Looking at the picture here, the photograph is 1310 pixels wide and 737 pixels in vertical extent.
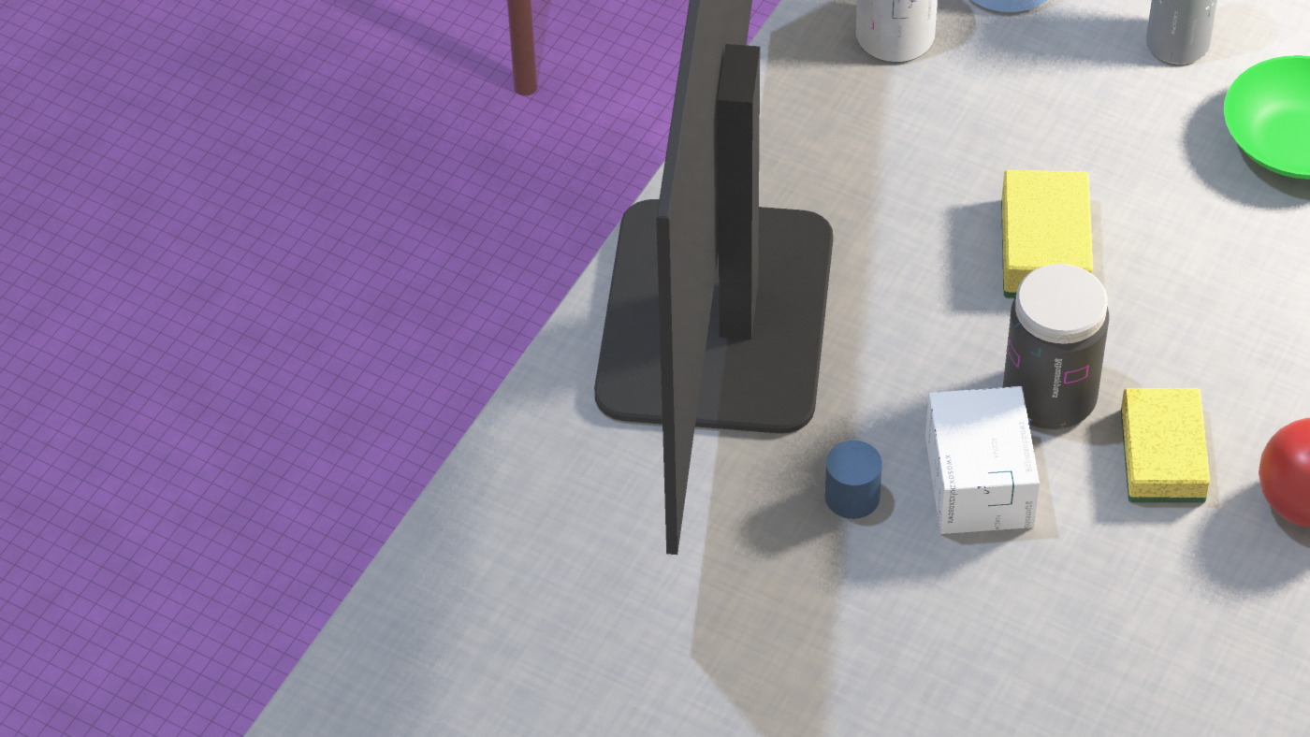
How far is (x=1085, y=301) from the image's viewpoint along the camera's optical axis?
2.372 meters

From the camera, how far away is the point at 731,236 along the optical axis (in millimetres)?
2401

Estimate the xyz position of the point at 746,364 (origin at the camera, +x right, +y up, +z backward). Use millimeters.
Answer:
(70, 3, -2481)

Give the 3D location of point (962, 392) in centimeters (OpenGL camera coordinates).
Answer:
(22.9, -1.8, -240.1)

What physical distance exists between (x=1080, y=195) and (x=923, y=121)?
0.169 metres

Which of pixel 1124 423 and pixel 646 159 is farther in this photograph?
pixel 646 159

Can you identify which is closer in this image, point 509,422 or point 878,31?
point 509,422

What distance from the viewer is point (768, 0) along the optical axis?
389.5 centimetres

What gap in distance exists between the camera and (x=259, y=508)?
135.65 inches

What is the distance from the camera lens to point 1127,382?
97.45 inches

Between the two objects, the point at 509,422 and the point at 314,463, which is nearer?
the point at 509,422

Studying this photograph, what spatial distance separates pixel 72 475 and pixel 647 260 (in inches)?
44.75

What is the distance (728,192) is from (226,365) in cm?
132.0

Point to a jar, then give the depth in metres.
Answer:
[1057, 344], 2.368 metres

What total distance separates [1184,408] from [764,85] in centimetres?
47.6

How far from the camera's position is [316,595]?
3375 millimetres

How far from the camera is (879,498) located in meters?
2.404

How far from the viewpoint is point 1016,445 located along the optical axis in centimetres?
237.0
